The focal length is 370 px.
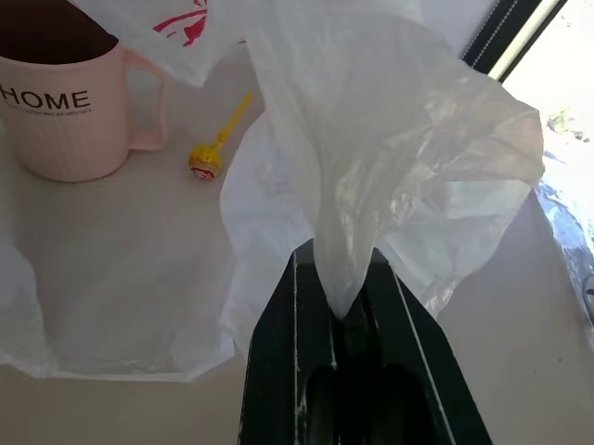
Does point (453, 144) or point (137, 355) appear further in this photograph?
point (137, 355)

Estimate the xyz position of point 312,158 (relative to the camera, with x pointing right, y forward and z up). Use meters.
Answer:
(0.005, 0.081, 0.014)

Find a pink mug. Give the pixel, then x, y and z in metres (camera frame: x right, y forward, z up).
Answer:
(70, 102), at (-0.126, 0.208, 0.068)

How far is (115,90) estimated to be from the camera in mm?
227

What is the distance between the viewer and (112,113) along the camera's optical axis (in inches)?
9.32

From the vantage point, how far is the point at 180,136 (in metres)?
0.315

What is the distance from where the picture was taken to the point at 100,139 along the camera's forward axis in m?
0.243

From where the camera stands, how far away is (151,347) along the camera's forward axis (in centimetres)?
20.9

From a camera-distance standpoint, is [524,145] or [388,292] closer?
[388,292]

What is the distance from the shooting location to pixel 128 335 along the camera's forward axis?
20.9 centimetres

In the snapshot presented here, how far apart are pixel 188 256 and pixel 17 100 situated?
133mm

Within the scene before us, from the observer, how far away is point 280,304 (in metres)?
0.062

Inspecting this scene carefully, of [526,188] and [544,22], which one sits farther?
[544,22]

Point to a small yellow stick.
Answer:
[219, 140]

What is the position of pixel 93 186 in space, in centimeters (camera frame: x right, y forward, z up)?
(-14.4, 26.6, 2.5)

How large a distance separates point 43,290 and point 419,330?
224 mm

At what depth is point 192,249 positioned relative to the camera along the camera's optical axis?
0.839 ft

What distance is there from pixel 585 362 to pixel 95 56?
1.388 ft

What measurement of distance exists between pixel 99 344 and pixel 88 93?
0.471 feet
